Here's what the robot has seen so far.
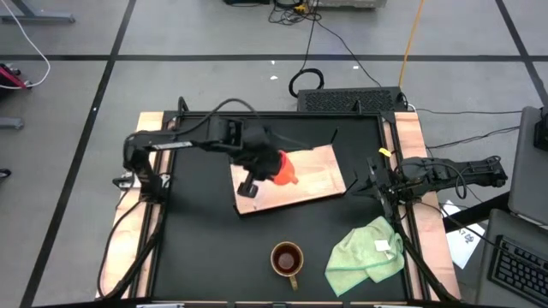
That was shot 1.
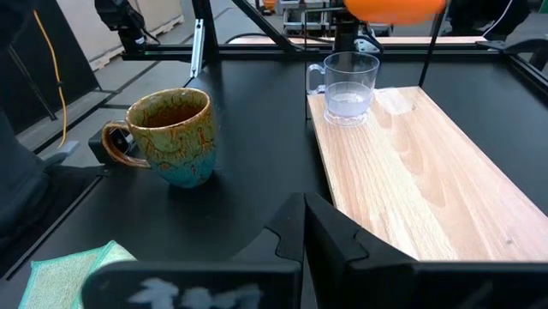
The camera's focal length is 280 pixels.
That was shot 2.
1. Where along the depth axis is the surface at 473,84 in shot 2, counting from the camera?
21.8 inches.
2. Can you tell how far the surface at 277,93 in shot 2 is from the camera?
23.1 inches.
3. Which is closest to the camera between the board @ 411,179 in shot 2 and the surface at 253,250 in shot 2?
The surface at 253,250 in shot 2.
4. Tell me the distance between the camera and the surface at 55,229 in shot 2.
13.6 inches.
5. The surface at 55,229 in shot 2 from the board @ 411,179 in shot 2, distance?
17.4 inches.
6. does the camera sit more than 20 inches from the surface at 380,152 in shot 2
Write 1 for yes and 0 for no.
0
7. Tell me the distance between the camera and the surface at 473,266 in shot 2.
1.4 inches.
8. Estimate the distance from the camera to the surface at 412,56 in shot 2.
26.3 inches.
